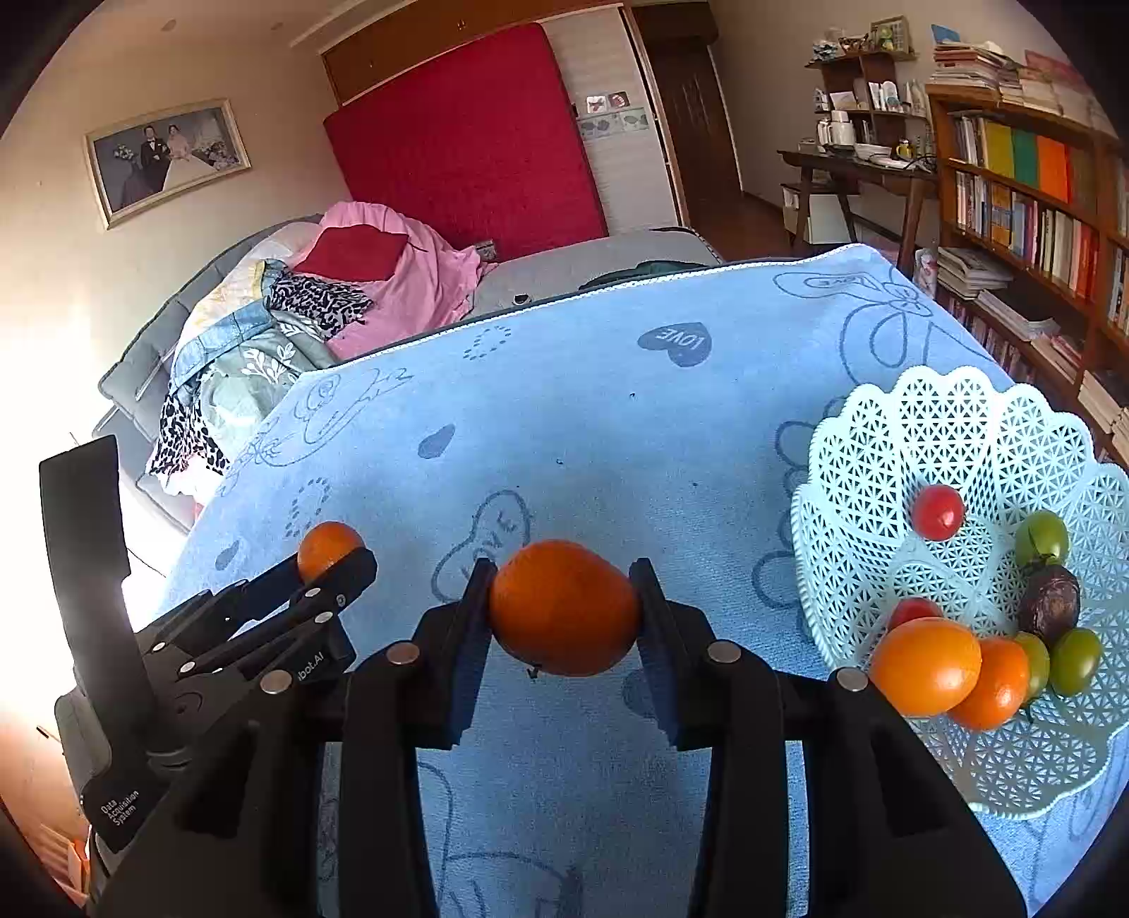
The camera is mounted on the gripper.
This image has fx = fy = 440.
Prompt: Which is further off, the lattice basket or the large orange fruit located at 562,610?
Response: The lattice basket.

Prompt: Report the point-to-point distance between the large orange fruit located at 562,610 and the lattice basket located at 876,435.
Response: About 18.3 centimetres.

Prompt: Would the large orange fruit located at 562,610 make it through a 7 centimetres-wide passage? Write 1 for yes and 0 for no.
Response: 1

